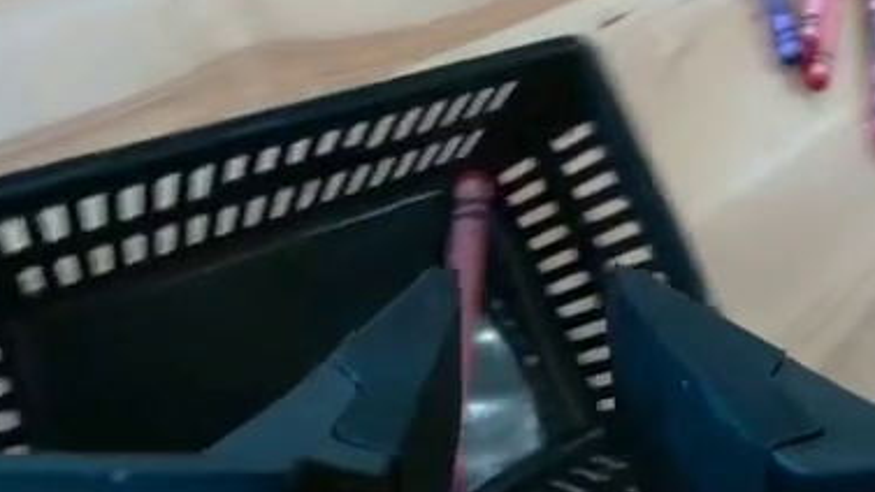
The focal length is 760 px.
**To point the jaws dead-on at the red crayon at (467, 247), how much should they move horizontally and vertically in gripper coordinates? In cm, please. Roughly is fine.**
Left: 1 cm; down: 3 cm

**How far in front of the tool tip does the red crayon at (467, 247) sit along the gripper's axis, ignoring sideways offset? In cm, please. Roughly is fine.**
9 cm

